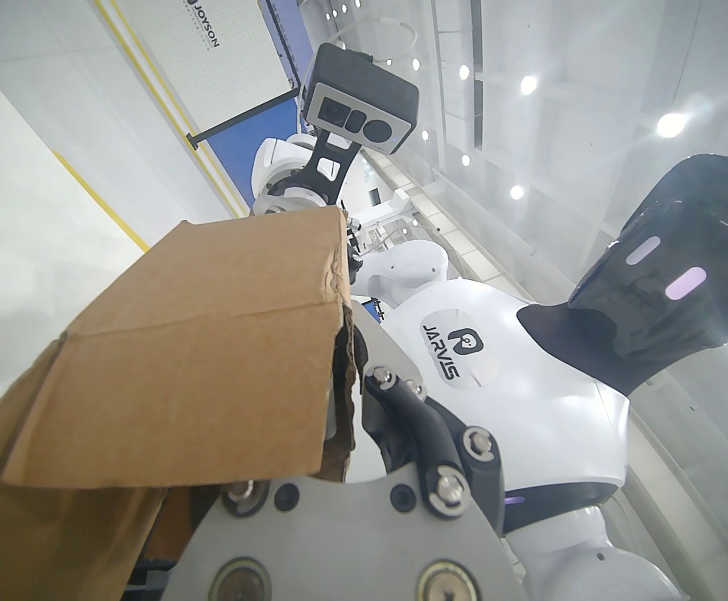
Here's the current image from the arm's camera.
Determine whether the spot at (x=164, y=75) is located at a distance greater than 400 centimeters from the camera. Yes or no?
No.
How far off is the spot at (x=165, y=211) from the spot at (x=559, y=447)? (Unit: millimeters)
2230 millimeters.
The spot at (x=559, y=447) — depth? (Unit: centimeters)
22.6 centimeters.
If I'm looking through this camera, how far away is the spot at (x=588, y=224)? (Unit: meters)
4.037 meters.
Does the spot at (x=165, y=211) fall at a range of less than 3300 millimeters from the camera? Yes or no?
Yes.
